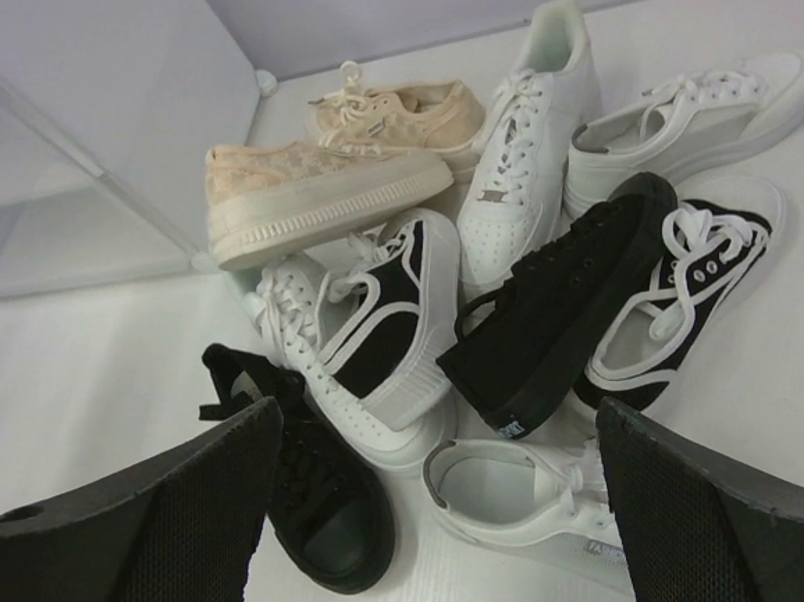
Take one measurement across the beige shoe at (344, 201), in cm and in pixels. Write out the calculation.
Actual size ≈ 18.3 cm
Opposite edges: (209, 208), (430, 197)
Apparent size = √((430 − 209)² + (208 − 197)²) = 221 px
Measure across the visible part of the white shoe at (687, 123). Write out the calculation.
Actual size ≈ 8.3 cm
Opposite edges: (672, 79), (703, 168)
Apparent size = √((703 − 672)² + (168 − 79)²) = 94 px
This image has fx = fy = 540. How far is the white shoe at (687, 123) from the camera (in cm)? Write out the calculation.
Depth = focal length × actual size ÷ apparent size = 540 × 8.3 ÷ 94 = 47.7 cm
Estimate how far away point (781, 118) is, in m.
0.45
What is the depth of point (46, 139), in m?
0.46
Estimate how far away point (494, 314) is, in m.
0.36
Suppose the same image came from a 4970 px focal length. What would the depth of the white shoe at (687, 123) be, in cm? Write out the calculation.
Depth = focal length × actual size ÷ apparent size = 4970 × 8.3 ÷ 94 = 438.8 cm
